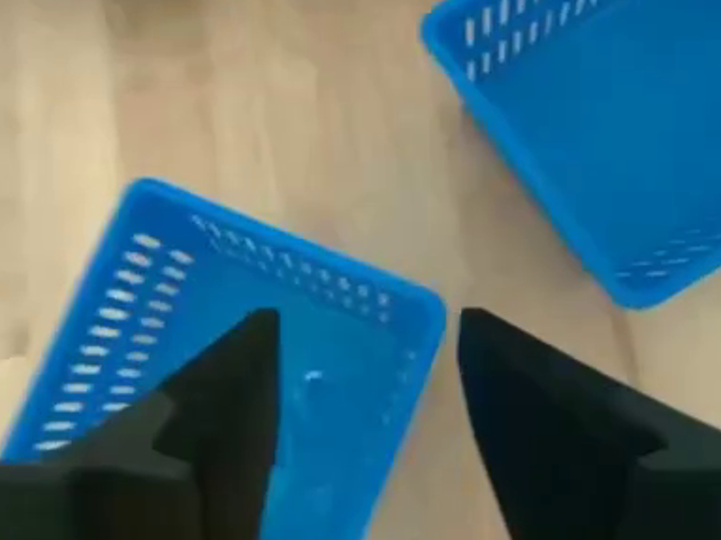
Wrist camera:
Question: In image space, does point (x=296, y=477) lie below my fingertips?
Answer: Yes.

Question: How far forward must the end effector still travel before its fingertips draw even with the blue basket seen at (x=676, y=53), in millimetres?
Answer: 149

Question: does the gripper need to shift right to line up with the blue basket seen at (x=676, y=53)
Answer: Yes.

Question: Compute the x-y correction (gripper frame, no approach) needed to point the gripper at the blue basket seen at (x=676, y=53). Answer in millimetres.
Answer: 129 to the right; 42 up

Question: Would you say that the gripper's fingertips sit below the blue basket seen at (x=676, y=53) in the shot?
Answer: Yes.

